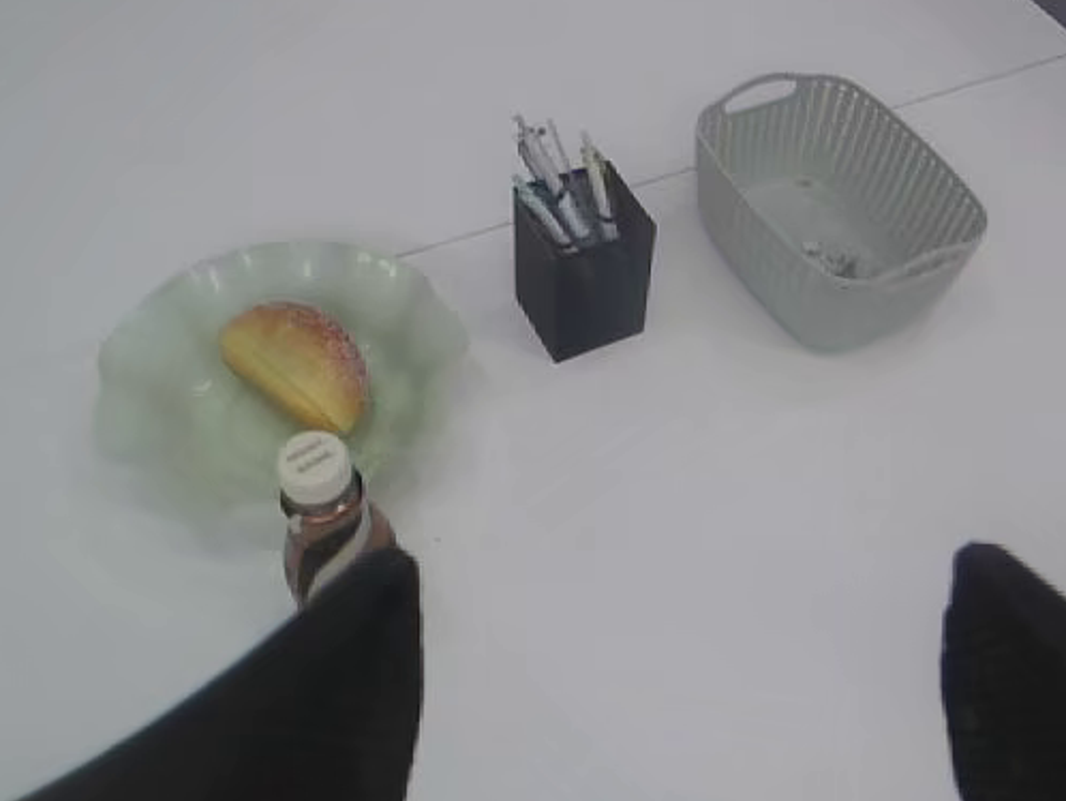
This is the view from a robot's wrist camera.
The real width of the basket is roughly 174 millimetres.
Looking through the camera, the plate is about 663 millimetres away.
